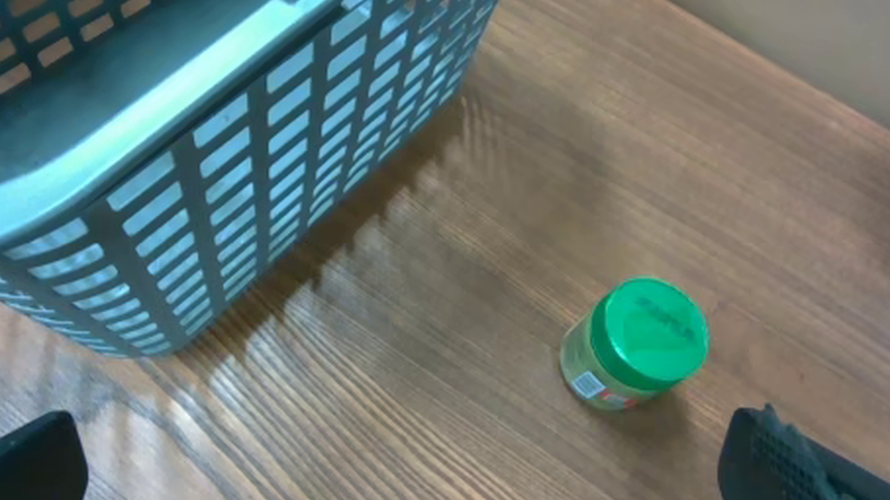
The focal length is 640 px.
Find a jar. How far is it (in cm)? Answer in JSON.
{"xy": [636, 346], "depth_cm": 37.5}
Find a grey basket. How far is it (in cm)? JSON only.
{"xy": [114, 59], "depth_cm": 50.8}
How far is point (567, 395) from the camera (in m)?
0.442
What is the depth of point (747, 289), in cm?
50.1
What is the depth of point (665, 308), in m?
0.389
